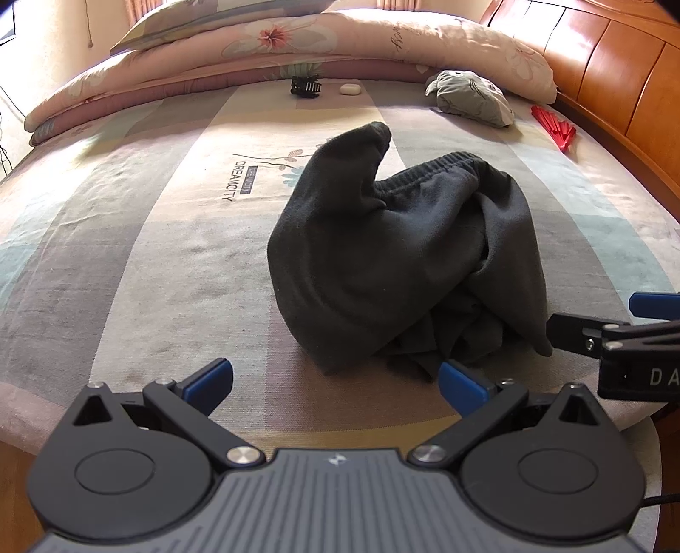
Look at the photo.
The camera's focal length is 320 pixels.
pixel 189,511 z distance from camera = 4.0 centimeters.
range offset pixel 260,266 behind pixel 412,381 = 7.2 centimeters.
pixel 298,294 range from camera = 19.2 centimeters.
